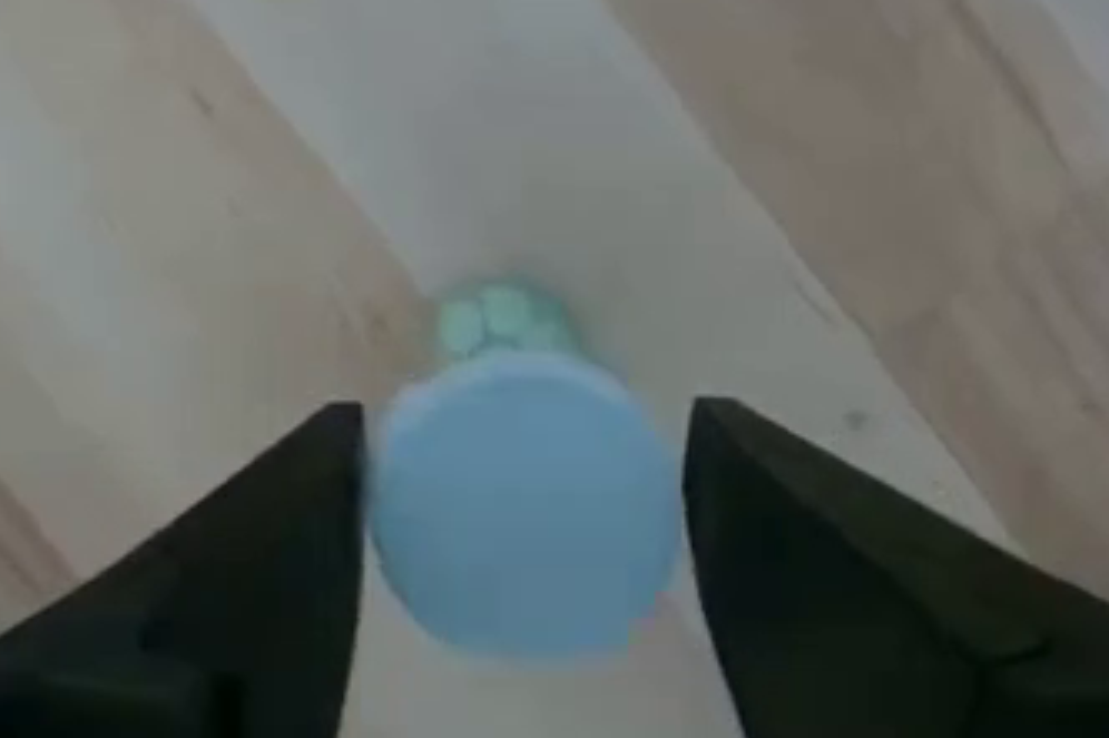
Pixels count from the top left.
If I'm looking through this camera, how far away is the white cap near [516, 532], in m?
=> Maybe 0.096 m.
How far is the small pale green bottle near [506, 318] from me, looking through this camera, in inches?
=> Roughly 5.9 in.
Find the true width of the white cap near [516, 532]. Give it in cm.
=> I'd estimate 2.7 cm.
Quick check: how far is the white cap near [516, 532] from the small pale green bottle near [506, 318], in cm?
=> ~5.7 cm
